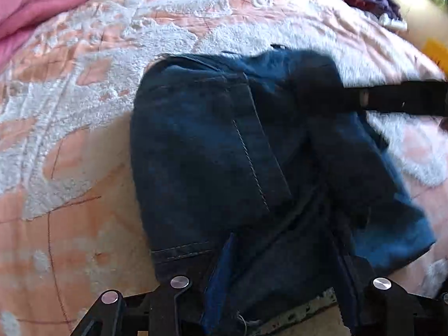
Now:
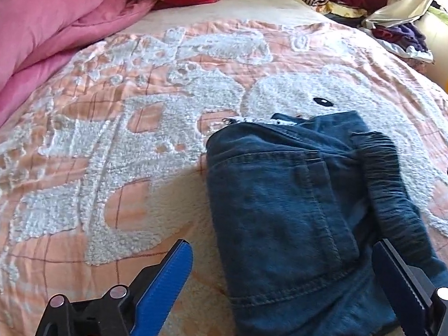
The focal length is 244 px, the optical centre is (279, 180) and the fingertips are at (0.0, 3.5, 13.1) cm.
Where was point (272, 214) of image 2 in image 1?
[186, 151]
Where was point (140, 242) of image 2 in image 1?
[72, 190]
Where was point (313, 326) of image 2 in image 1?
[235, 282]
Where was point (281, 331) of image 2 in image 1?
[204, 289]
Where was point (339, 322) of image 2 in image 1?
[268, 276]
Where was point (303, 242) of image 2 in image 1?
[221, 182]
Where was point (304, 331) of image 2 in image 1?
[226, 289]
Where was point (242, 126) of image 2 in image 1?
[167, 60]
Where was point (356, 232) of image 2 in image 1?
[290, 170]
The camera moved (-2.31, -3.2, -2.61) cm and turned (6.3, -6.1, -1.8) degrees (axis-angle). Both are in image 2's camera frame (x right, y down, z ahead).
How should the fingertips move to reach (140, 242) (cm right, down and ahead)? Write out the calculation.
Same point in image 1: (72, 190)
Lens distortion: too large to triangulate
Depth: about 16.5 cm
Right of the camera: about -11.0 cm
Down from the camera: about 5.0 cm
Offset = (right, down, depth) - fingertips = (-11.0, 5.0, 16.5) - (0.0, 3.5, 13.1) = (-11.0, 1.5, 3.4) cm
Between the fingers? no
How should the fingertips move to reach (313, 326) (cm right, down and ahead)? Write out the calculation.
Same point in image 1: (235, 282)
Lens distortion: too large to triangulate
Depth: about 11.9 cm
Right of the camera: about 1.9 cm
Down from the camera: about 8.3 cm
Offset = (right, down, depth) - fingertips = (1.9, 8.3, 11.9) - (0.0, 3.5, 13.1) = (1.9, 4.8, -1.2) cm
Between the fingers? no
